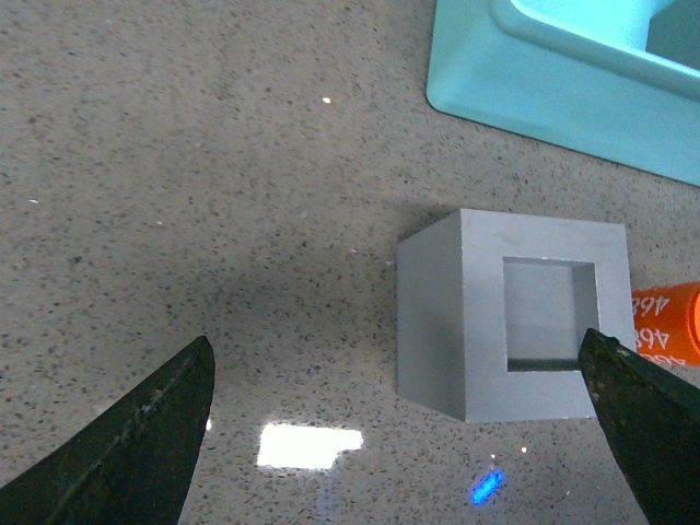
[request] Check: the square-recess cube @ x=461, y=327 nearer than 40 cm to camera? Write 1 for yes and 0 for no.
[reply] 1
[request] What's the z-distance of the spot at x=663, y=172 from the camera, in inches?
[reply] 12.6 in
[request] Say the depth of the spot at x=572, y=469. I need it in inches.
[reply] 10.7 in
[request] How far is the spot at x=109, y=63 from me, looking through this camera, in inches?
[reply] 9.4 in
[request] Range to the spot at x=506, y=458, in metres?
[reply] 0.263 m
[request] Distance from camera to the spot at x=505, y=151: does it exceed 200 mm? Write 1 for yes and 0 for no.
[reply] 1
